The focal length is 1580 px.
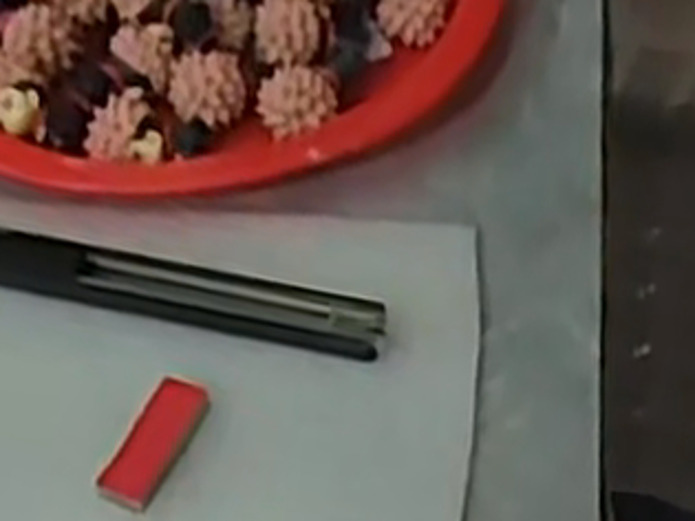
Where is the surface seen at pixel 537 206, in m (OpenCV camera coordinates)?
(0.050, -0.014, 0.418)

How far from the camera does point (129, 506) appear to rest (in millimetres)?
364

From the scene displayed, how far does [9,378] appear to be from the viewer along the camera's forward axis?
389 millimetres

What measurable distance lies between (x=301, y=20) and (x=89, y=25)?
5.8 centimetres

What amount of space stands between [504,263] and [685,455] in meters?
0.659

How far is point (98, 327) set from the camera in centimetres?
39.5

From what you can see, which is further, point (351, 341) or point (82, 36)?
point (82, 36)

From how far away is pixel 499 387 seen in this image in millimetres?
385

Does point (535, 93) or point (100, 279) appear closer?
point (100, 279)

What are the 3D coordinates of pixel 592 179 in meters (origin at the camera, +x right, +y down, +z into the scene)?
(0.066, -0.022, 0.427)

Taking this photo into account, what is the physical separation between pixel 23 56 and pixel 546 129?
0.462ft

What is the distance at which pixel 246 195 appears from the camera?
0.417 metres

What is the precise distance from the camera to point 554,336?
1.294 feet

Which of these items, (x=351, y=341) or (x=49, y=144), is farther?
(x=49, y=144)

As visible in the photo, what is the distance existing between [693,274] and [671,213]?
0.062 metres

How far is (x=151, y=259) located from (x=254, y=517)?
7.4 cm

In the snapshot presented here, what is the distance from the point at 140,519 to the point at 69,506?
1.7 centimetres

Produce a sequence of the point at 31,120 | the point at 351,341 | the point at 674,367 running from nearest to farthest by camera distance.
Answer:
the point at 351,341, the point at 31,120, the point at 674,367

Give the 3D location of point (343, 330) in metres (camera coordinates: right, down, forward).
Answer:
(-0.001, 0.017, 0.386)

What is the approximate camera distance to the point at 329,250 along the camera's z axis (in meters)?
0.404

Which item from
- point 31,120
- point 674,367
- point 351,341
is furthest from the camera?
point 674,367

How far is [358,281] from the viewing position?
1.300ft

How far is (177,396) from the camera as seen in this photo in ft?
1.238
